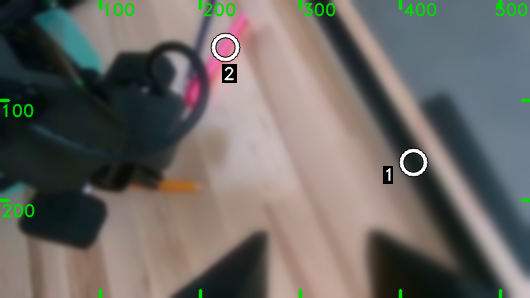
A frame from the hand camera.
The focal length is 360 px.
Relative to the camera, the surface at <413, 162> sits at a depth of 348 mm.
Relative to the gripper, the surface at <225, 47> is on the left.
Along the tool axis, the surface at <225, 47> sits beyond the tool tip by 371 mm.
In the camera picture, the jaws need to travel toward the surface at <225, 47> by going up.
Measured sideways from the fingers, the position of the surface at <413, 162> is 112 mm to the right.
